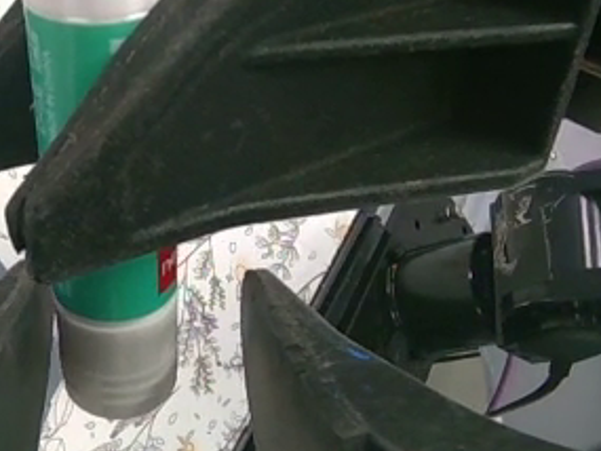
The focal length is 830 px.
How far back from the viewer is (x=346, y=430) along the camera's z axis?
0.078m

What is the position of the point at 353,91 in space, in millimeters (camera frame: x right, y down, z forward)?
(7, -18, 115)

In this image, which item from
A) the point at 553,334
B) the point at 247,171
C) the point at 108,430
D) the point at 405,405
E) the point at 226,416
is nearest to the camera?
the point at 405,405

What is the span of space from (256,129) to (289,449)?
0.129 feet

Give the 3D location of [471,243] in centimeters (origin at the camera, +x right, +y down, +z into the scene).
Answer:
(9.1, 0.9, 47.4)

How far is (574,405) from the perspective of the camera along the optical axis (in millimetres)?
660

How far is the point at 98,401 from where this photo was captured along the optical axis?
0.127 meters

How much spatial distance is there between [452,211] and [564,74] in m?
0.455

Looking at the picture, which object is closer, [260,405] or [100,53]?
[100,53]

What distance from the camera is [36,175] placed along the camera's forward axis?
9.2cm

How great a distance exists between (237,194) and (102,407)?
0.142ft

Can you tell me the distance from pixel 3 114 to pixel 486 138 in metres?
0.072

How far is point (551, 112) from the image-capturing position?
126mm

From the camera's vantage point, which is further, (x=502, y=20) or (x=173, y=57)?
(x=502, y=20)

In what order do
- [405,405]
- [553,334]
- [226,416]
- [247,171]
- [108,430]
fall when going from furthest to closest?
[553,334] → [226,416] → [108,430] → [247,171] → [405,405]

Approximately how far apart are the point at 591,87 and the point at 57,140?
0.270 ft

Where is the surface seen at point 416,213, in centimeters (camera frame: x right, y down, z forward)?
(7.2, -0.8, 54.7)

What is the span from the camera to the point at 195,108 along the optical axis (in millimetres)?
97

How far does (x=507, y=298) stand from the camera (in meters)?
0.433

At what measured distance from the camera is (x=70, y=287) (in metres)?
0.115

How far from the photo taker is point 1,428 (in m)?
0.092

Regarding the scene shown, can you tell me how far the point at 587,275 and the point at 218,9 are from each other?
346 mm

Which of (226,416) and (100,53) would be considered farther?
(226,416)
